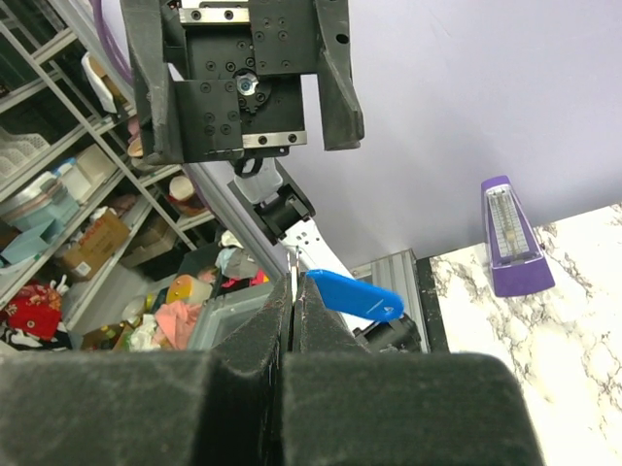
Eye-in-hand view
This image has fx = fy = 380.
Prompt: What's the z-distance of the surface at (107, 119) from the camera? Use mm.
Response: 2250

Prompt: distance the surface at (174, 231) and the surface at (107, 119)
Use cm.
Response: 85

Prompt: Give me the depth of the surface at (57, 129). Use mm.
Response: 2382

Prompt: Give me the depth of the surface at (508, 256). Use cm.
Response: 61

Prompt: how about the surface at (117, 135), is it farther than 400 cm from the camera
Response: No

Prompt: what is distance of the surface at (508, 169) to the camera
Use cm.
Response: 70

